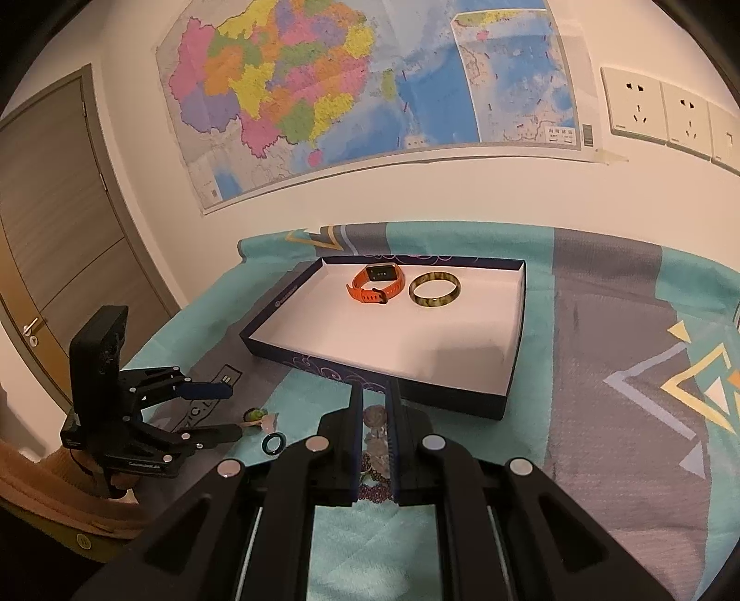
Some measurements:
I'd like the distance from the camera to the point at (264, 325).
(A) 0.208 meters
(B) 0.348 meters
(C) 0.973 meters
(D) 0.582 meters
(B)

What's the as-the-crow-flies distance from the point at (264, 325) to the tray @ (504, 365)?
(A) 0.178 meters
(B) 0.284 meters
(B)

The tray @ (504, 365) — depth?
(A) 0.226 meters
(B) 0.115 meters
(A)

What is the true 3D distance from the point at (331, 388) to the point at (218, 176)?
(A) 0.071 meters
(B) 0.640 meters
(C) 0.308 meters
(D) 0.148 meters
(B)

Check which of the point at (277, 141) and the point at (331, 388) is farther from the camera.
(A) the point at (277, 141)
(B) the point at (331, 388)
(A)

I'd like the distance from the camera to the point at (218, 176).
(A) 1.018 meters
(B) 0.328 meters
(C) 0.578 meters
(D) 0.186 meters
(C)

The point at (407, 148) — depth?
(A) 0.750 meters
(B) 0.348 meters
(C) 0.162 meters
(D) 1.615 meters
(B)

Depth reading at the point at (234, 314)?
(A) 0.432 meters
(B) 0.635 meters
(A)

